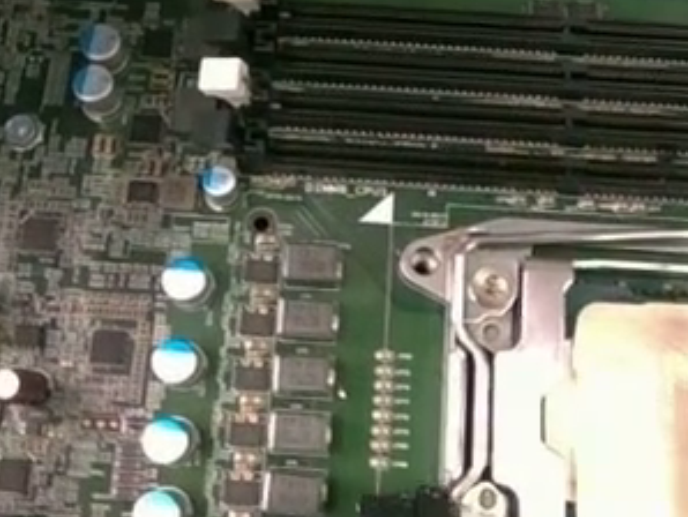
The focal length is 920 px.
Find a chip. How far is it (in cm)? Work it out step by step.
Position in the image: (317, 261)
Edge pixels: (282, 263), (342, 263)
Size in pixels = 342 − 282 = 60 px
Actual size ≈ 1.1 cm
Depth = focal length × actual size ÷ size in pixels = 920 × 1.1 ÷ 60 = 16.9 cm
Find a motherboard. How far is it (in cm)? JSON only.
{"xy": [213, 340], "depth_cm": 17.2}
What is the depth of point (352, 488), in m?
0.165
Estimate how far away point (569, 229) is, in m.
0.177
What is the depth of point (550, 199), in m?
0.181
